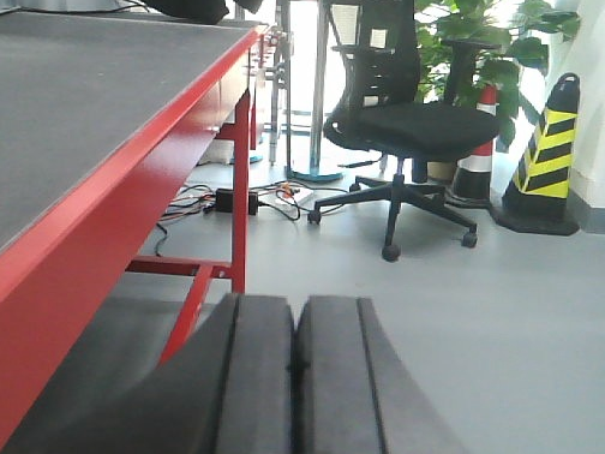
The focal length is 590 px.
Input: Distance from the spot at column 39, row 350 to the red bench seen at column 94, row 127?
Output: Around 36 centimeters
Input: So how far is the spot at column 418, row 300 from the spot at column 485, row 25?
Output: Around 128 centimeters
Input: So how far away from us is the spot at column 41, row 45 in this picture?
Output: Around 116 centimeters
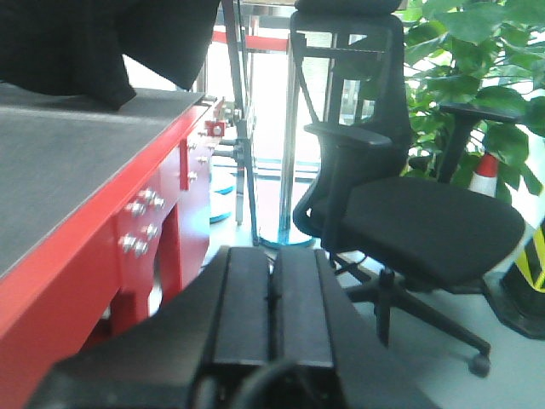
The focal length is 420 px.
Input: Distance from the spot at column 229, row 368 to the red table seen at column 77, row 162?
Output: Around 46 centimeters
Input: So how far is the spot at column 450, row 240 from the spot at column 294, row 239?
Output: Around 86 centimeters
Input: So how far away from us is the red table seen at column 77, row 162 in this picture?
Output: Around 48 centimeters
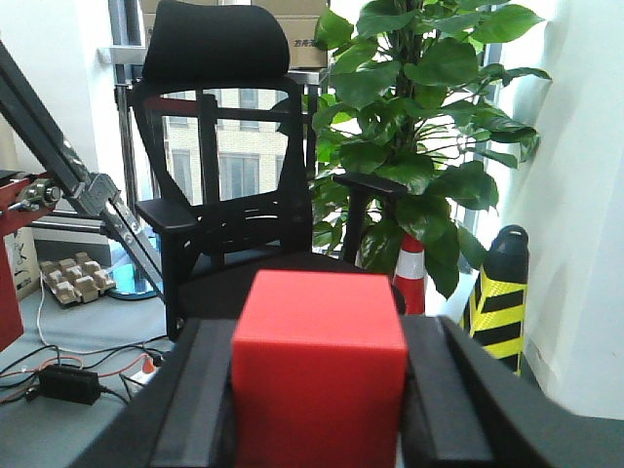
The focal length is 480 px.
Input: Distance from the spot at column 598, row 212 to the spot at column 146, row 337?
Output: Around 151 centimeters
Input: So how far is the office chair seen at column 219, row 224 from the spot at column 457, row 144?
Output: Around 82 centimeters
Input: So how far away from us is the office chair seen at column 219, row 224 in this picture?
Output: Around 130 centimeters
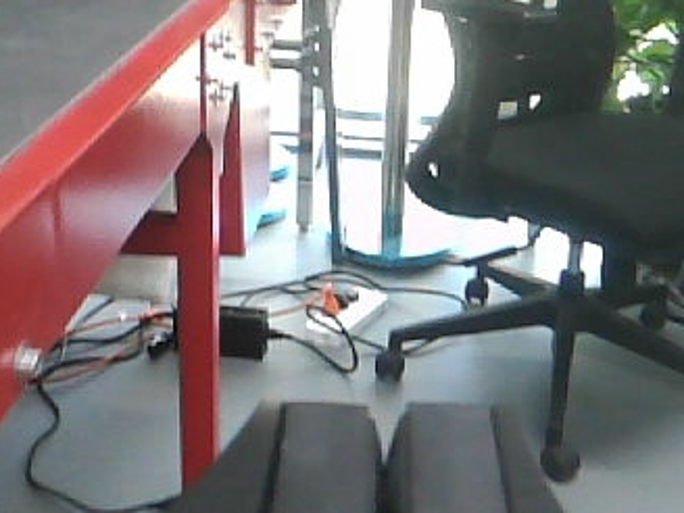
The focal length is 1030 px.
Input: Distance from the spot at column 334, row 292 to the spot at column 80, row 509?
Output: Around 73 centimeters
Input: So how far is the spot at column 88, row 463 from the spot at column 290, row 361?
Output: Around 44 centimeters
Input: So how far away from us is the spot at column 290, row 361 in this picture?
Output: Around 190 centimeters
